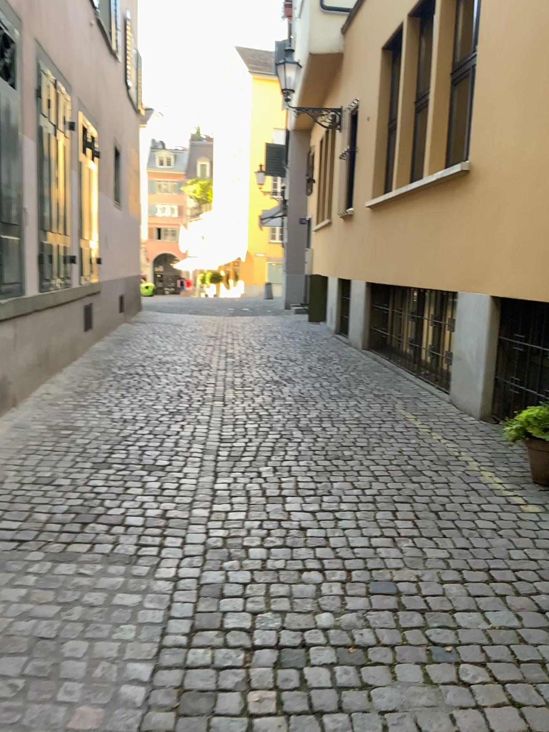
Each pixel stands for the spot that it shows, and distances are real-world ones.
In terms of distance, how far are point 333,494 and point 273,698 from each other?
1696 millimetres

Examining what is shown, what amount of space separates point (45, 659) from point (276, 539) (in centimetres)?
120

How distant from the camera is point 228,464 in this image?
159 inches

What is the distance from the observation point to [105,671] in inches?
78.3

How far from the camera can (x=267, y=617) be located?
91.1 inches

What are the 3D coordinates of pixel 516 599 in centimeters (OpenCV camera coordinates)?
(92, 89, 244)

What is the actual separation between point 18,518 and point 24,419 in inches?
70.7

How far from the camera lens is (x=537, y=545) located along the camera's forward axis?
290cm

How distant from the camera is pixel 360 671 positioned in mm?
2010

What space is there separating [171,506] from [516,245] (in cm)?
313

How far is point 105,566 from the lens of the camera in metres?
2.65

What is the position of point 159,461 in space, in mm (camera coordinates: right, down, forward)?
(-723, 603, 4050)

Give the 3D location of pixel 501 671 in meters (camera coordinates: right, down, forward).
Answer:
(0.71, 0.96, 2.01)

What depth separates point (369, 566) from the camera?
2706 millimetres

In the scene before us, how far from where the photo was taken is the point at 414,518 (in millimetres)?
3208

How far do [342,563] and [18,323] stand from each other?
342cm

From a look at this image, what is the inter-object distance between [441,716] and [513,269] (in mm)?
3610

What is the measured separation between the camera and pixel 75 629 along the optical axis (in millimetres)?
2196
